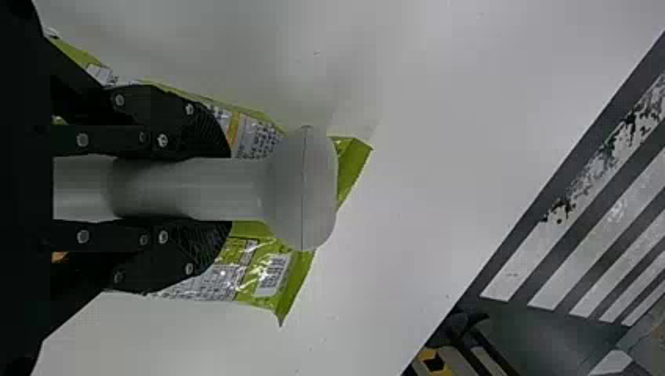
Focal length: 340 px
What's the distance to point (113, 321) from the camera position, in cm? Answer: Around 27.7 centimeters.
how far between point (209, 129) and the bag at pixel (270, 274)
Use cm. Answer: Around 11.1 centimeters.
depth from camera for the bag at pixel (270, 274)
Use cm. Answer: Around 24.3 centimeters.
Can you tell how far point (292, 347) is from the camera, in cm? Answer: Around 39.3 centimeters.
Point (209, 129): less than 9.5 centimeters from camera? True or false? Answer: False.
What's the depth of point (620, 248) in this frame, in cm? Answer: Around 293.4 centimeters.
